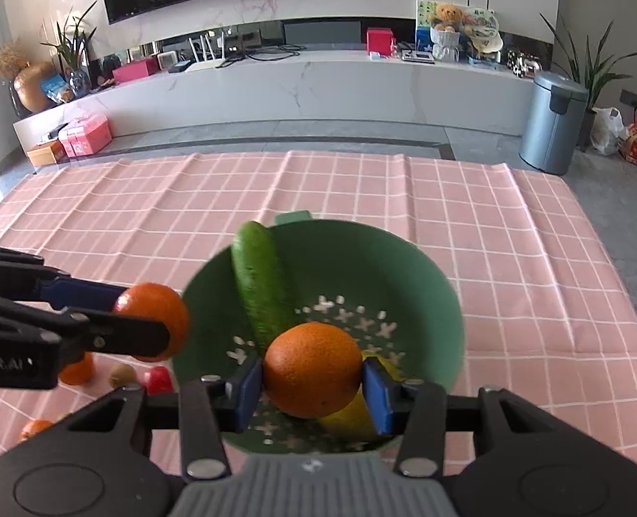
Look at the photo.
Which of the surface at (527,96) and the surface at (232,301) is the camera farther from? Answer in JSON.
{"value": "surface at (527,96)"}
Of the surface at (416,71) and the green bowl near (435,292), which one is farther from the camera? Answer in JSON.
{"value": "surface at (416,71)"}
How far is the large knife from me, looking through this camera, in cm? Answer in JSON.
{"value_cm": null}
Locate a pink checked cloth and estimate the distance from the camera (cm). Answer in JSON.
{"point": [536, 292], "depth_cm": 32.6}
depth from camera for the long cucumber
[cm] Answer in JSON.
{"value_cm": 24.9}
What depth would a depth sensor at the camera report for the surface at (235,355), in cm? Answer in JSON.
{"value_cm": 29.1}
